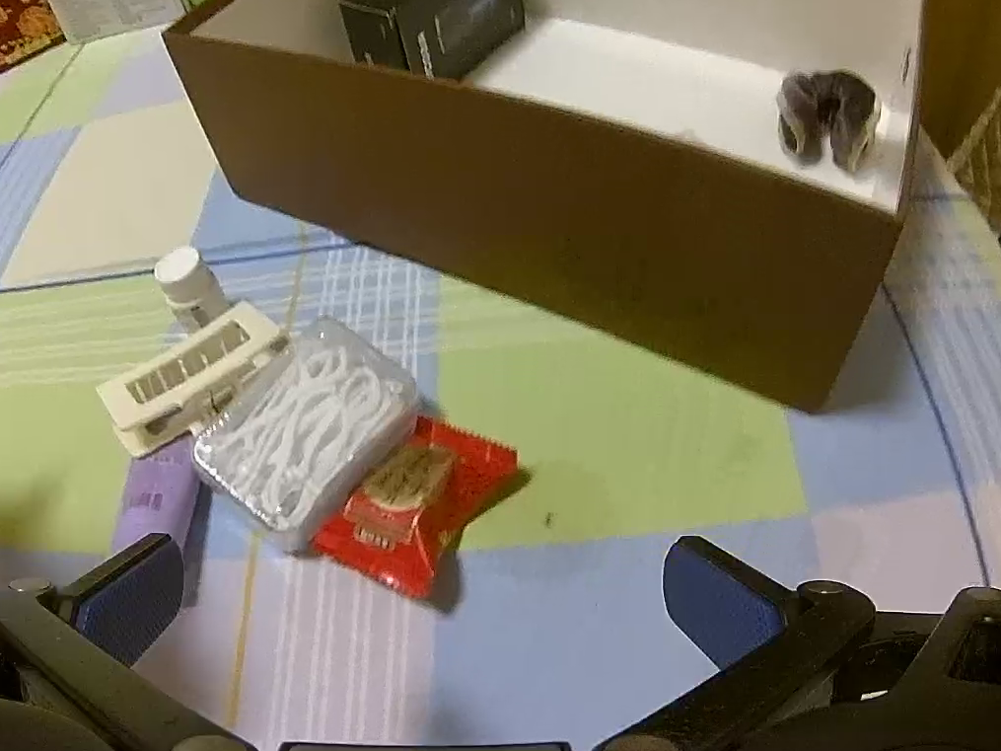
Q1. Should I advise someone starting from the small bottle at (192, 290) to search to the left in the image for the red packet at (395, 526)?
A1. No.

Q2. If y counts upward from the bottom of the image, does max(y of the small bottle at (192, 290), y of the red packet at (395, 526)) equal the y of the small bottle at (192, 290)?
A2. Yes.

Q3. If I put my fingers on the left side of the small bottle at (192, 290), from the camera's view, are they between the small bottle at (192, 290) and the red packet at (395, 526)?
A3. No.

